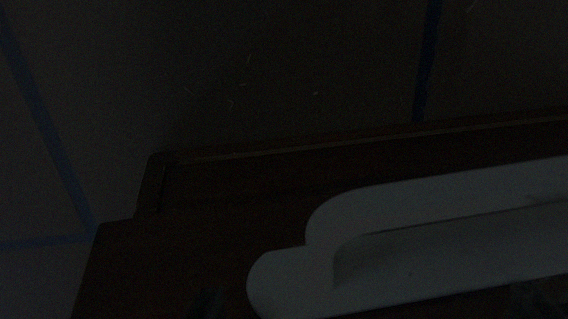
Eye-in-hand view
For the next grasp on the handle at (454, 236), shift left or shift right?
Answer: Right
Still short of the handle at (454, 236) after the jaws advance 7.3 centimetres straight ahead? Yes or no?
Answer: No
